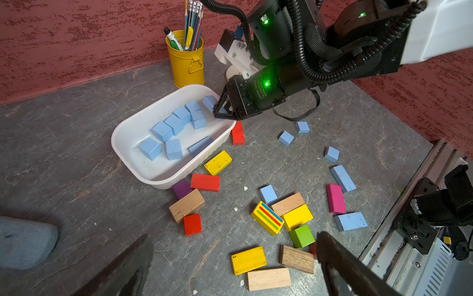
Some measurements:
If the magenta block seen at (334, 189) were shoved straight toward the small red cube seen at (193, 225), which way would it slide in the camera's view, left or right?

Left

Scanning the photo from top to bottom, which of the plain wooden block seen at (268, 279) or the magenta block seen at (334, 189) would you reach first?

The magenta block

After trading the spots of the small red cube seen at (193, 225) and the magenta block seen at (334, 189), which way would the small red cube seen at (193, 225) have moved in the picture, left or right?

Right

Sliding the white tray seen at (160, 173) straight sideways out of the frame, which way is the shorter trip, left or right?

Left

